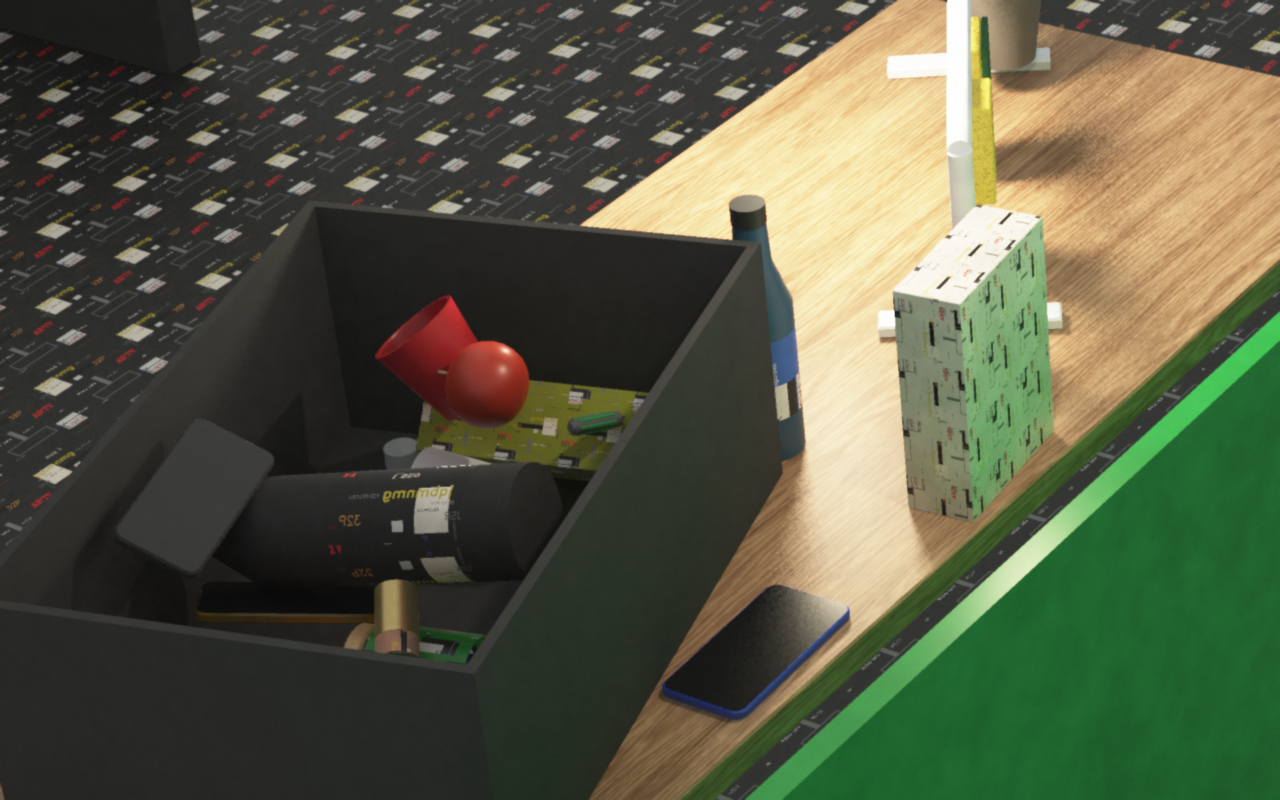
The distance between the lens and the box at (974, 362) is 2.95 m.
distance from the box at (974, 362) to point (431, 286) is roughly 0.47 m
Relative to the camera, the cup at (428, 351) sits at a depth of 2.97 m.
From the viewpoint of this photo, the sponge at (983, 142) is 3.29 m away.
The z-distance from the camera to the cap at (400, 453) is 3.15 m.
